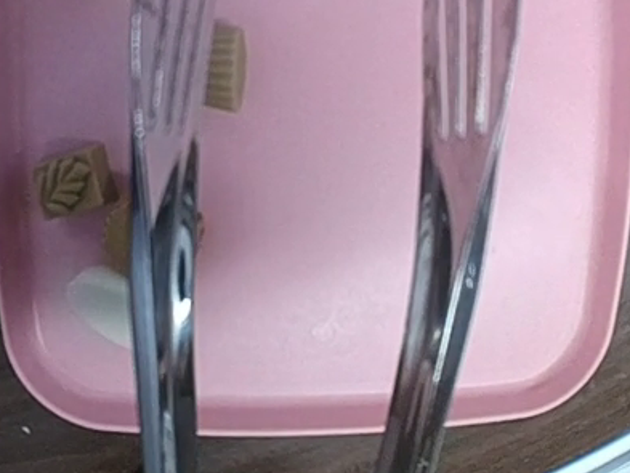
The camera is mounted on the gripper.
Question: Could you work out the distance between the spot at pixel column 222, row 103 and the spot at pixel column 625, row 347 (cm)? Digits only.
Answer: 18.9

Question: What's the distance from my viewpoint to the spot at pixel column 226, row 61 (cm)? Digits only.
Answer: 14.4

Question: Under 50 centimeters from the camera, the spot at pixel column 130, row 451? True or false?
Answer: true

